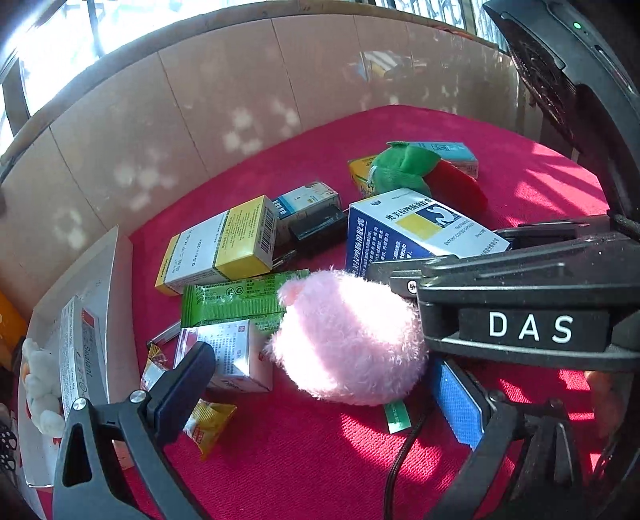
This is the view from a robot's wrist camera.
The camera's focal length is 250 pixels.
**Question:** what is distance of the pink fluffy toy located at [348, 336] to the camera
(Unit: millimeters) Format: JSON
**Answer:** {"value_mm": 94}

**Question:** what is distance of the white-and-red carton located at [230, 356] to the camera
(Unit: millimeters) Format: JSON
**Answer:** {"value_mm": 112}

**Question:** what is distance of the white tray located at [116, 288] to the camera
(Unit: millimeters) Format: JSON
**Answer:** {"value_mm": 179}

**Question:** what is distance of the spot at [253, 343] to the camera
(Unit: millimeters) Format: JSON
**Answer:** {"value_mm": 119}

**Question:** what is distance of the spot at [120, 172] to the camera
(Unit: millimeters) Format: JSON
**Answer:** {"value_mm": 263}

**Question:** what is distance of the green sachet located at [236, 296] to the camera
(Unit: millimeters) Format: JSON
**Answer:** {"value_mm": 158}

